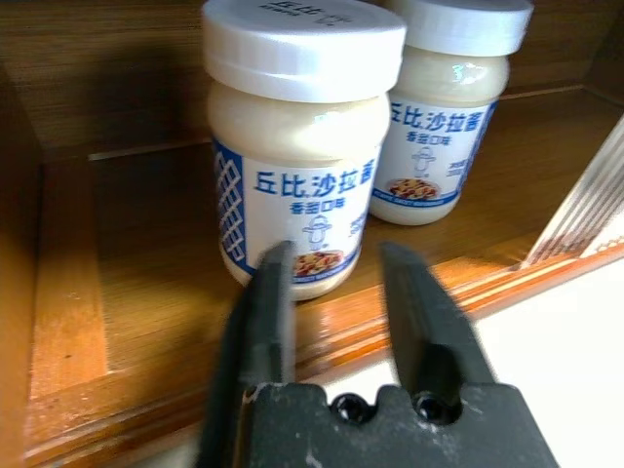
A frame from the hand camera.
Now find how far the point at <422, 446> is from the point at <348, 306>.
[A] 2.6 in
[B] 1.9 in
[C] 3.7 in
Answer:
[C]
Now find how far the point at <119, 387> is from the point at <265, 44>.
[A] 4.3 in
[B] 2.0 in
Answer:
[A]
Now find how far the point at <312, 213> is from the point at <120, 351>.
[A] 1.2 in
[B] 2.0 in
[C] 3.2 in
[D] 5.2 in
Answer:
[C]
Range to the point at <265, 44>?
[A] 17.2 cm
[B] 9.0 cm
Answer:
[B]
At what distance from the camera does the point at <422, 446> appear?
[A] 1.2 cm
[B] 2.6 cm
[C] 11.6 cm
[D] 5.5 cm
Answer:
[D]
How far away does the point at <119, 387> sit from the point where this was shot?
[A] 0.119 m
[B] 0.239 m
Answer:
[A]
